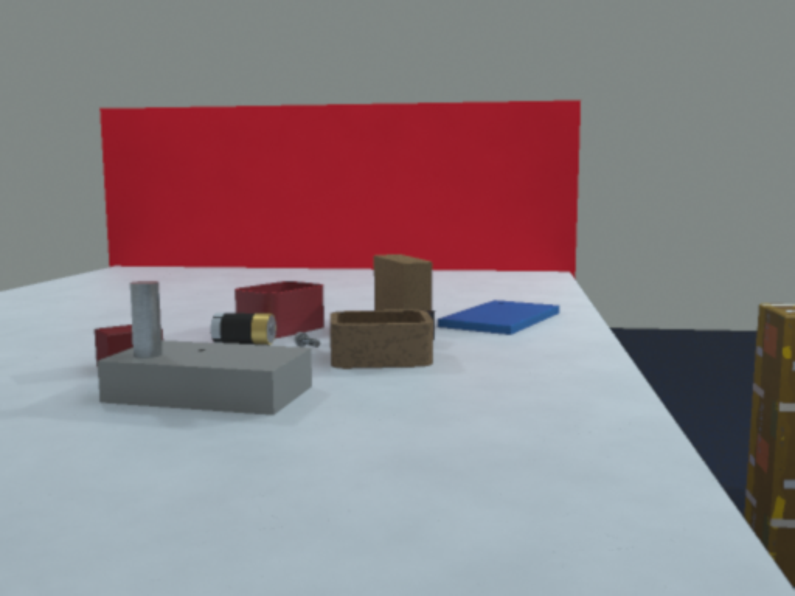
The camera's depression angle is 9 deg.
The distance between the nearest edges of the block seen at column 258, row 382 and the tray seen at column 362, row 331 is 6 cm.
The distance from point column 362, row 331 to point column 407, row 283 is 18 cm.
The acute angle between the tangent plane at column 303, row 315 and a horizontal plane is 90 deg.
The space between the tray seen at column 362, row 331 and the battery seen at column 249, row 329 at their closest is 7 cm.
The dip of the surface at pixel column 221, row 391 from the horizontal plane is 90 deg.
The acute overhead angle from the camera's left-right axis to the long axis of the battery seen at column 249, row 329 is 9 deg.
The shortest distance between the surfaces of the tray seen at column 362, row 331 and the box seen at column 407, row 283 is 9 cm.
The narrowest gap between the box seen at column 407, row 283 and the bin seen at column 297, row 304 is 8 cm.
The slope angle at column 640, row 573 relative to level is 0 deg.
